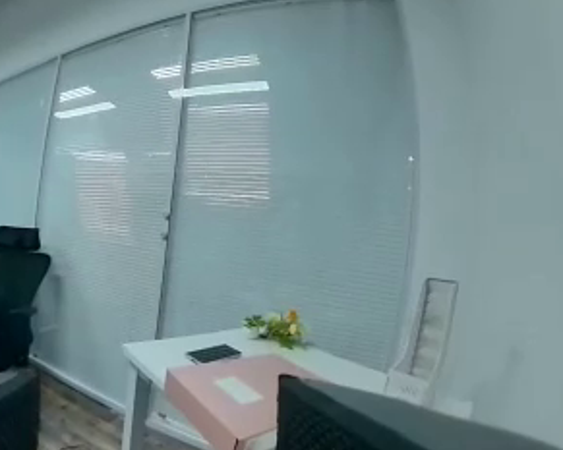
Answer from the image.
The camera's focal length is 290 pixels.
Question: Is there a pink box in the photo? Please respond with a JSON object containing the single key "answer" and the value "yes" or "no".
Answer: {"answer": "yes"}

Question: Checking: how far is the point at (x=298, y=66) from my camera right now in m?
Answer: 1.39

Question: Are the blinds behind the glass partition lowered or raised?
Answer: The blinds are lowered.

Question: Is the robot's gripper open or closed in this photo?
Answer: The gripper cannot be clearly identified in this photo, so its state cannot be determined.

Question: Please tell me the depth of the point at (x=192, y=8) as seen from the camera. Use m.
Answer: 1.47

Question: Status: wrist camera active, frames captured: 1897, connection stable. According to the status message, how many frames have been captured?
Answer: 1897 frames

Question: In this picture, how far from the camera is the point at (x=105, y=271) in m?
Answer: 1.45

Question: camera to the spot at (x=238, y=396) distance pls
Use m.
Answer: 0.51

